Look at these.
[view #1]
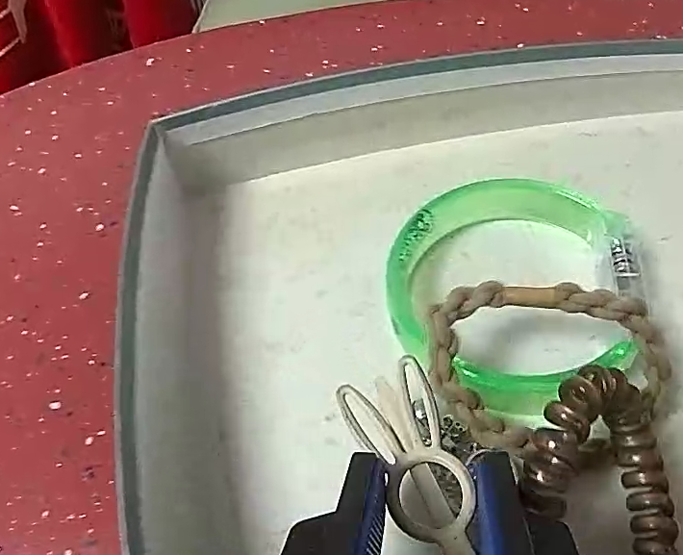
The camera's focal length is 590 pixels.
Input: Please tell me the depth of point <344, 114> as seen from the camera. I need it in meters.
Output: 0.20 m
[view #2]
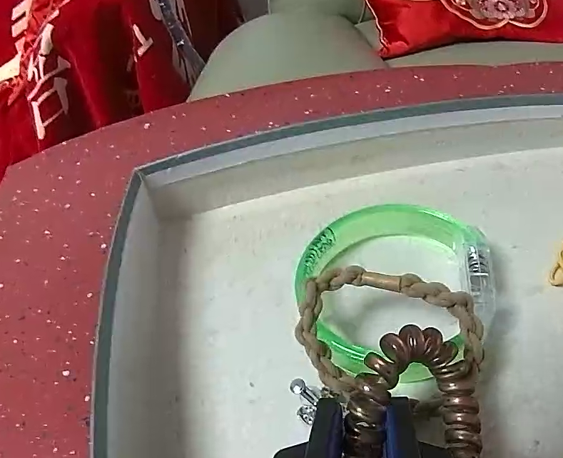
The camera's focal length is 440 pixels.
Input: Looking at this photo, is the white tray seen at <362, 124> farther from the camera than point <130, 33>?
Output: no
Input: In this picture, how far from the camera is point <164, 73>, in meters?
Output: 0.60 m
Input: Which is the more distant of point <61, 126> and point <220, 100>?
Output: point <61, 126>
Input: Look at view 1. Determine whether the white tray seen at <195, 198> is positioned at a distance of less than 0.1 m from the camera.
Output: no
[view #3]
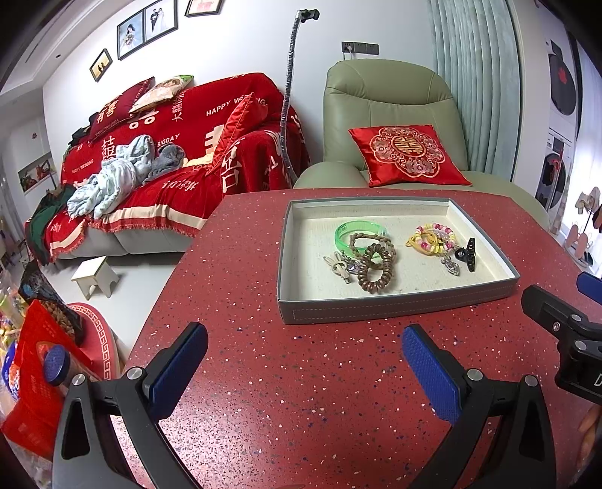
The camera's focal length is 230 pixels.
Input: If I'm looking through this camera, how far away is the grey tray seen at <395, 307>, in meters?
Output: 0.21 m
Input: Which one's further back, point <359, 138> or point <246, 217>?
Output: point <359, 138>
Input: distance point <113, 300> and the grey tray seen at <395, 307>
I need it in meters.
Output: 1.47 m
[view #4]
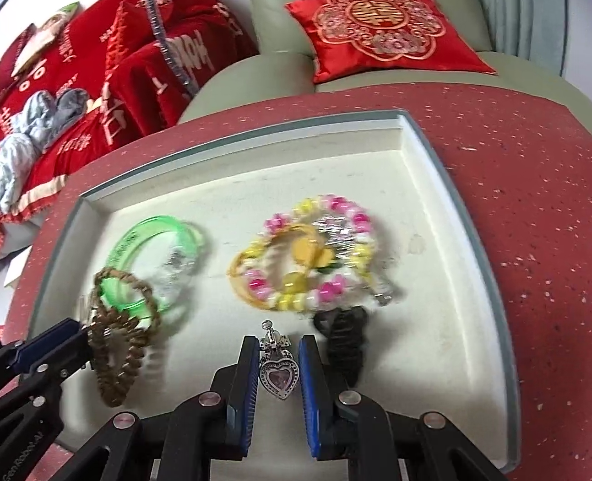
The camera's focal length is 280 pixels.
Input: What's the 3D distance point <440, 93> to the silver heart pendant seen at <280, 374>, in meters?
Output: 0.31 m
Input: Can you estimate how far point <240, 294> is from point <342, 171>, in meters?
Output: 0.11 m
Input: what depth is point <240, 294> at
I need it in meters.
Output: 0.14 m
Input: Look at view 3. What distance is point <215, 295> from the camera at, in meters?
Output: 0.27 m
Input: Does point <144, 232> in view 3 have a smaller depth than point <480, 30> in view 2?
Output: no
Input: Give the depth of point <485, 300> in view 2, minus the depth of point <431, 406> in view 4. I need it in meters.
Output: 0.04 m
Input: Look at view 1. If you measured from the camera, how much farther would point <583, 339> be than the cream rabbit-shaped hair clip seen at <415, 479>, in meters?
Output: 0.03 m
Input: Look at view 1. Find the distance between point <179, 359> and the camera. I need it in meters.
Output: 0.16 m
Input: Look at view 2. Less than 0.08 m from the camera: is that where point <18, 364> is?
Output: no
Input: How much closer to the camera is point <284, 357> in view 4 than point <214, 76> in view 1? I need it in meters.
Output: 0.16 m
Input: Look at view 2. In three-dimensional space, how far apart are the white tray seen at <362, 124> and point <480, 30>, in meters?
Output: 0.49 m
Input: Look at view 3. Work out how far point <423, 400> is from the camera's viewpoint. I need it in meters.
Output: 0.15 m
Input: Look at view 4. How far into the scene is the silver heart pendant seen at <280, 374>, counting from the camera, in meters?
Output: 0.11 m
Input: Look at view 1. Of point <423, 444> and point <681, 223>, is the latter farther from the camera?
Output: yes
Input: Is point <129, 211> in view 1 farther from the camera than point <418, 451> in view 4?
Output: yes
